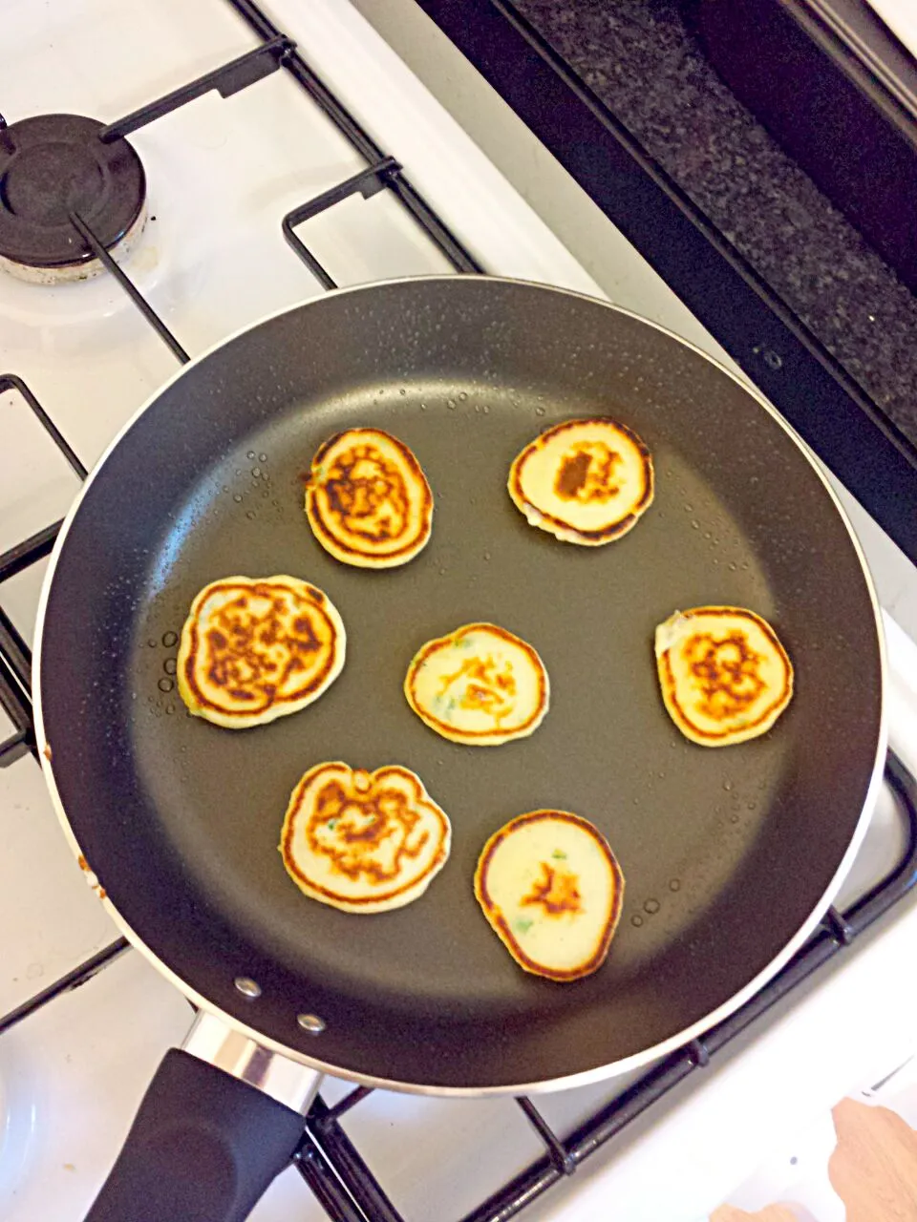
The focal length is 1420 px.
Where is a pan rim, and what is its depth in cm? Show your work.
Pixel: (516, 1086)
Edges: (100, 457), (779, 970)
Size in the image = √((779 - 100)² + (970 - 457)²) = 851 px
Physical size ≈ 27.7 cm
Depth = focal length × physical size / size in the image = 1420 × 27.7 / 851 = 46.2 cm
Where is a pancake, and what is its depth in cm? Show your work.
Pixel: (363, 837)
Edges: (284, 828), (449, 847)
Size in the image = √((449 - 284)² + (847 - 828)²) = 166 px
Physical size ≈ 6.0 cm
Depth = focal length × physical size / size in the image = 1420 × 6.0 / 166 = 51.3 cm
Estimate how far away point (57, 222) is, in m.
0.54
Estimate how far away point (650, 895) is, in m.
0.52
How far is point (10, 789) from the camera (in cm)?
50.3
